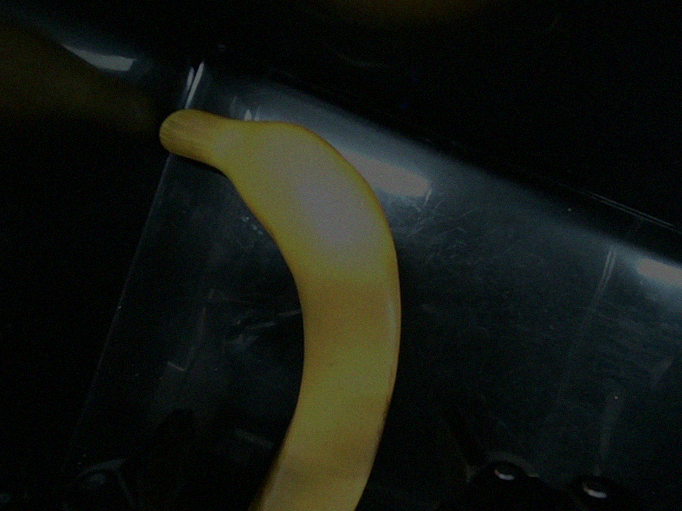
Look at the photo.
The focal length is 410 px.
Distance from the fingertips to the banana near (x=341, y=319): two inches.
